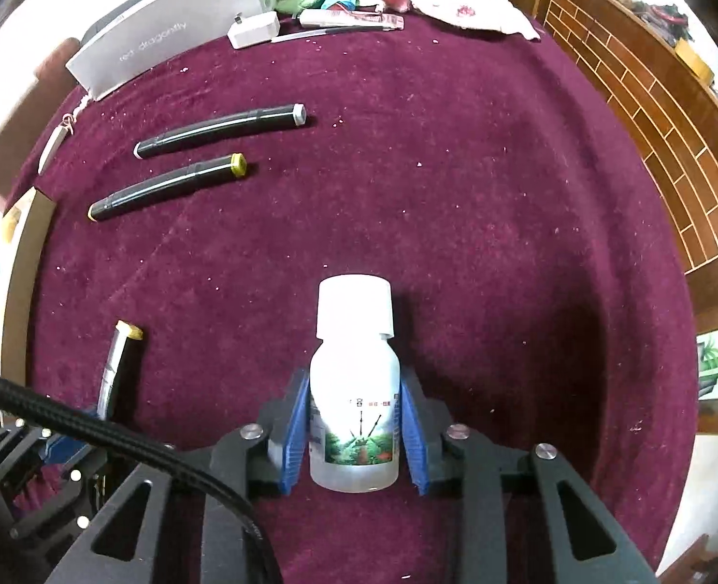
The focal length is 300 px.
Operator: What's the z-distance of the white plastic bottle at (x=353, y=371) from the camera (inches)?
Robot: 3.9 inches
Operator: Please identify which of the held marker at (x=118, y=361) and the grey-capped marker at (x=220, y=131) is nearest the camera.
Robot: The held marker
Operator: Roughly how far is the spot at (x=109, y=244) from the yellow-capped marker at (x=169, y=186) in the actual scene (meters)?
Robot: 0.071 meters
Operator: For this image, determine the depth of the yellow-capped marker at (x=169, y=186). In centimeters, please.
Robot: 15.1 centimeters
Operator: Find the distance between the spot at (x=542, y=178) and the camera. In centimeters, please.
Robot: 14.1 centimeters
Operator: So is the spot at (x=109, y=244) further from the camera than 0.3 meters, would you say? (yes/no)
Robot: No
